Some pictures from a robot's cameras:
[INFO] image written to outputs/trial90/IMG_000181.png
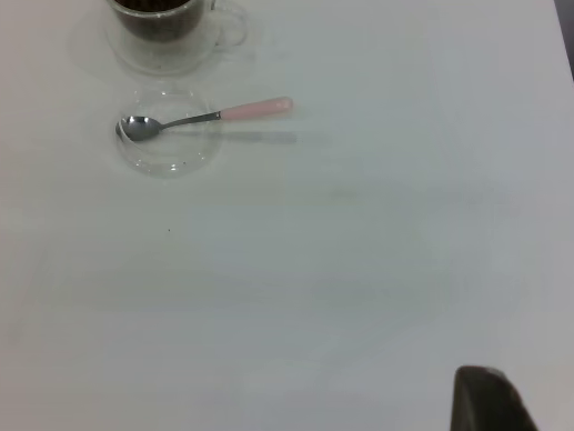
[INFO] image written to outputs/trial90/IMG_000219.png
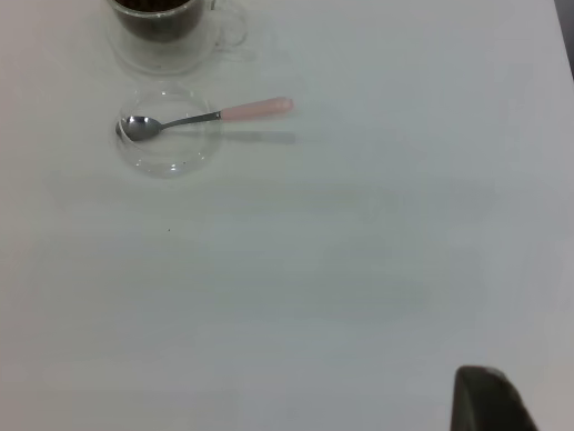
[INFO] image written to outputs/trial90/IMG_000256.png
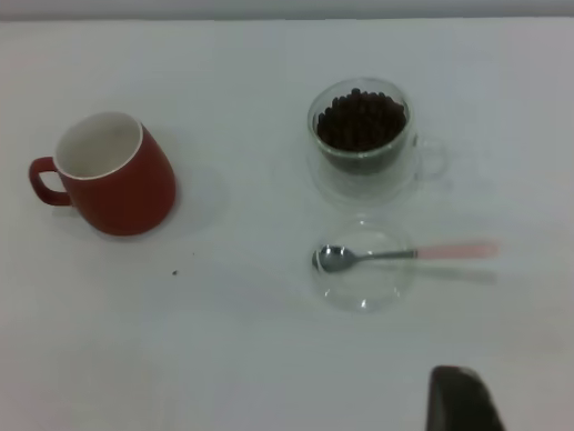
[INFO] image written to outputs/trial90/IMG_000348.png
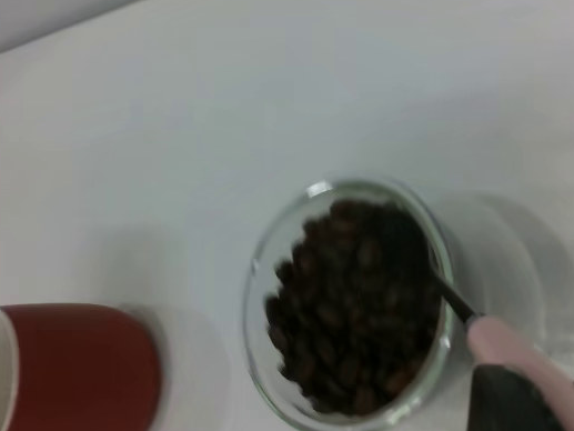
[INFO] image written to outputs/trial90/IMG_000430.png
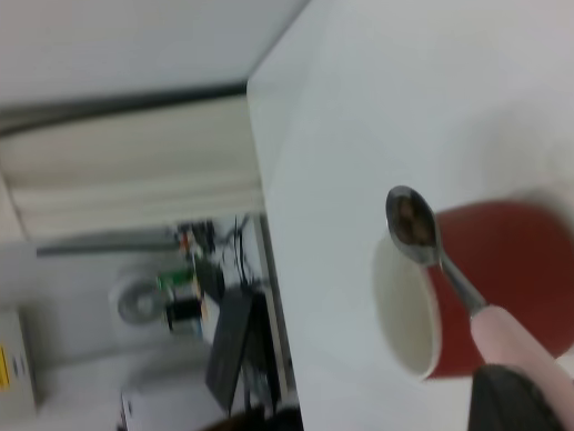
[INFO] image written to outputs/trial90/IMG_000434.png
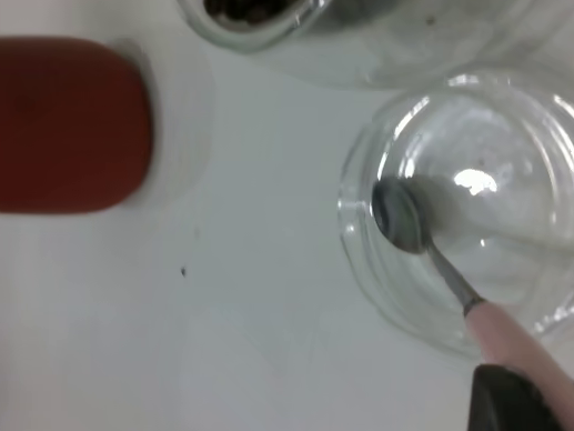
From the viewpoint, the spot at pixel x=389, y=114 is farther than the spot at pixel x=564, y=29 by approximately 0.047 m.
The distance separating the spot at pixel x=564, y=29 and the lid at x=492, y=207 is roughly 0.054 m.
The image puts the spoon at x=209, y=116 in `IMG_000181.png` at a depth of 0.576 m.
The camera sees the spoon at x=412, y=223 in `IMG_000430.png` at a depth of 0.218 m.
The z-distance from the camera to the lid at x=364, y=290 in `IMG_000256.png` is 0.552 m.
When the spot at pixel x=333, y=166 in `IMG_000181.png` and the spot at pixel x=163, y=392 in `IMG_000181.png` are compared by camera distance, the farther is the spot at pixel x=333, y=166 in `IMG_000181.png`.
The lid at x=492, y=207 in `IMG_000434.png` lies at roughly 0.208 m from the camera.
